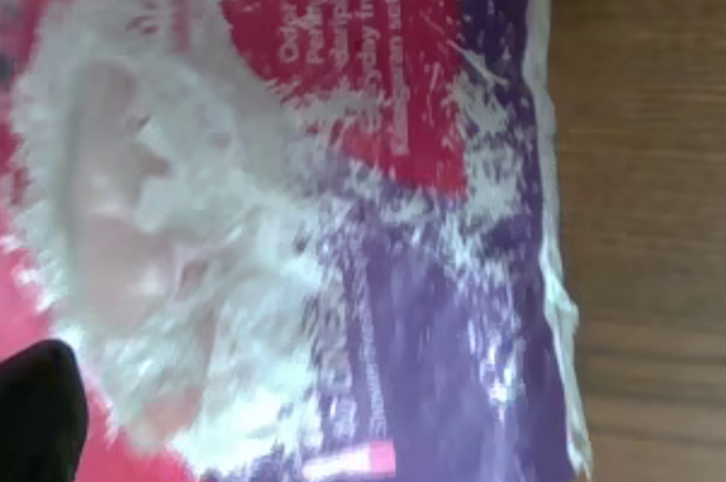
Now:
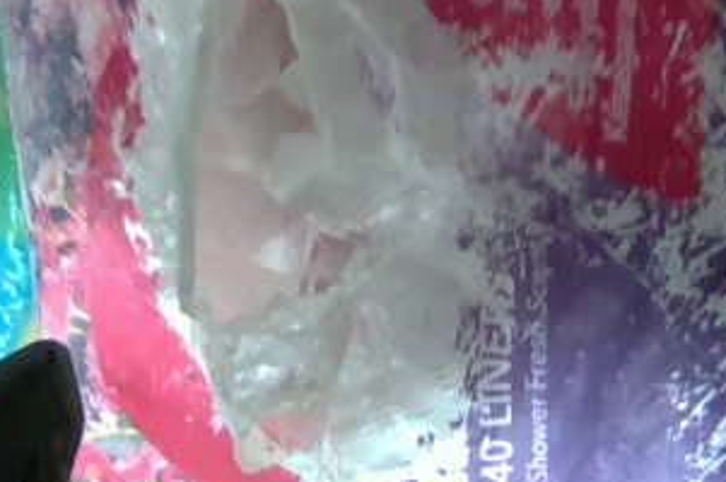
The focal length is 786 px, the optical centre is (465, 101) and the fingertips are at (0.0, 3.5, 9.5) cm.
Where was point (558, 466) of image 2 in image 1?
[393, 416]
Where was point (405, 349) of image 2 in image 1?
[262, 338]
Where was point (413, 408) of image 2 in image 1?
[273, 384]
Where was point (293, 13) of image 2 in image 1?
[145, 83]
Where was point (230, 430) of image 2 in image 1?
[123, 428]
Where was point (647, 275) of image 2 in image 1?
[438, 253]
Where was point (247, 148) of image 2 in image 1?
[117, 195]
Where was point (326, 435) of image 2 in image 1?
[204, 417]
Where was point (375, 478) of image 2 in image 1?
[248, 446]
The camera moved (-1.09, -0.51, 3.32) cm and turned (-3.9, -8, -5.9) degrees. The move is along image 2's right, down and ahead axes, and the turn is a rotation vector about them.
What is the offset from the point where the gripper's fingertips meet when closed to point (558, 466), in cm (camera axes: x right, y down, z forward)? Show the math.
Match in image 1: (393, 416)
Lens distortion: small
Without the rotation = (393, 416) rotated by (3.9, 8, 5.9) degrees = (475, 351)
Parallax in y = 351 − 466 = -115 px
Pixels from centre = 351 − 101 = 250 px
Depth = (focal length × move down − pixels from centre × move ahead) ÷ parallax = (786 × (-0.51) − 250 × 3.32) ÷ (-115) = (-400.86 − 830) ÷ (-115) = -1230.86 ÷ (-115) = 10.7 cm
Right of the camera = (x − centre x) × depth ÷ focal length = (558 − 465) × 10.7 ÷ 786 = 1.3 cm
Down from the camera = (y − centre y) × depth ÷ focal length = (466 − 101) × 10.7 ÷ 786 = 5.0 cm
Offset = (right, down, depth) − fingertips = (1.3, 5.0, 10.7) − (0.0, 3.5, 9.5) = (1.3, 1.5, 1.2) cm
Between the fingers? no
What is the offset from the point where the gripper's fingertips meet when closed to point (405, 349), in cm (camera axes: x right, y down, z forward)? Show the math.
Match in image 1: (262, 338)
Lens distortion: small
Without the rotation = (262, 338) rotated by (3.9, 8, 5.9) degrees = (359, 260)
Parallax in y = 260 − 349 = -89 px
Pixels from centre = 260 − 101 = 159 px
Depth = (focal length × move down − pixels from centre × move ahead) ÷ parallax = (786 × (-0.51) − 159 × 3.32) ÷ (-89) = (-400.86 − 527.88) ÷ (-89) = -928.74 ÷ (-89) = 10.4 cm
Right of the camera = (x − centre x) × depth ÷ focal length = (405 − 465) × 10.4 ÷ 786 = -0.8 cm
Down from the camera = (y − centre y) × depth ÷ focal length = (349 − 101) × 10.4 ÷ 786 = 3.3 cm
Offset = (right, down, depth) − fingertips = (-0.8, 3.3, 10.4) − (0.0, 3.5, 9.5) = (-0.8, -0.2, 0.9) cm
Between the fingers? maybe
